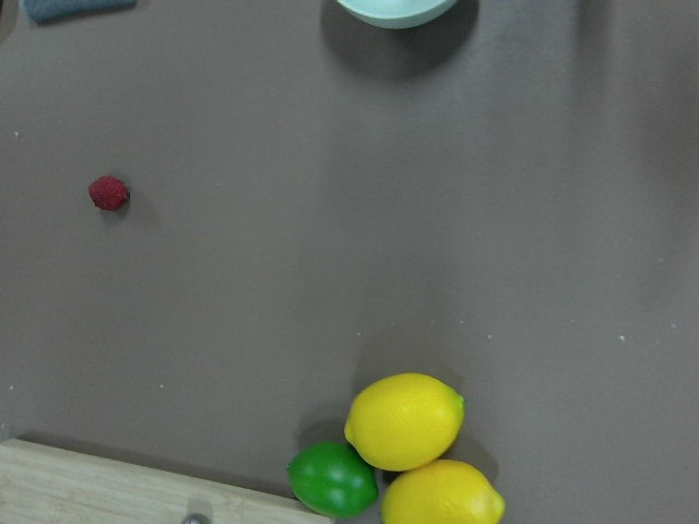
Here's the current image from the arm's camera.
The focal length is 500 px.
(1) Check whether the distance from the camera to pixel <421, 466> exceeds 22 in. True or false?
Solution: false
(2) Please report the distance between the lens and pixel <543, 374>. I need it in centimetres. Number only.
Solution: 39.7
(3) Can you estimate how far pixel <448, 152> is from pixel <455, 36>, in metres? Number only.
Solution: 0.098
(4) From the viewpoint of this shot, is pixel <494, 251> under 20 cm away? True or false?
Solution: false
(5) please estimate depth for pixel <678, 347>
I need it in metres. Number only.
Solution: 0.378
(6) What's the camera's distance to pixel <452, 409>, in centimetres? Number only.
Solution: 37.0
